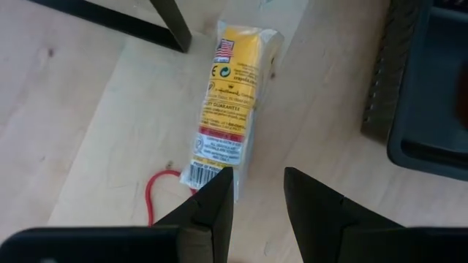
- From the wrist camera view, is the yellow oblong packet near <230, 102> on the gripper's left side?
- yes
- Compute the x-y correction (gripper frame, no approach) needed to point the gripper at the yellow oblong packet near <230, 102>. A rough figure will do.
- left 1 in / up 1 in
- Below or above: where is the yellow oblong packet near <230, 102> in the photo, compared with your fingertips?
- above
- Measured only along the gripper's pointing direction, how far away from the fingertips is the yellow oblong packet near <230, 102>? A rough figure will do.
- 1 in
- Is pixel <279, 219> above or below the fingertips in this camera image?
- below
